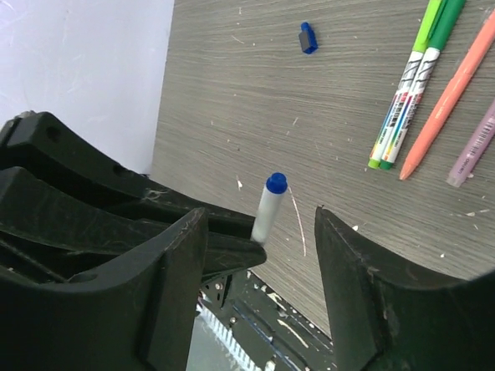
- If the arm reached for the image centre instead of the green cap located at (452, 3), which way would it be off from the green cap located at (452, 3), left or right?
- Left
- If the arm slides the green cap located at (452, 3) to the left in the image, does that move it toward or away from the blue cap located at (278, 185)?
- Toward
